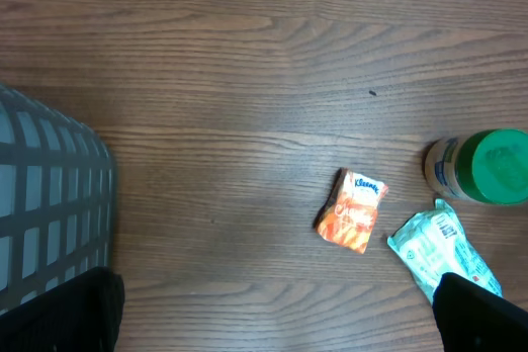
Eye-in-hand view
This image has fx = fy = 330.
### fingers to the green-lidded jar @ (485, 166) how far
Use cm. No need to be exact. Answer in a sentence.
I estimate 26 centimeters.

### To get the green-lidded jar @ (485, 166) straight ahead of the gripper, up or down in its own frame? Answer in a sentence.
The gripper should go down.

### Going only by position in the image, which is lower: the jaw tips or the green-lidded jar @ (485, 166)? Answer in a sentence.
The jaw tips are lower in the image.

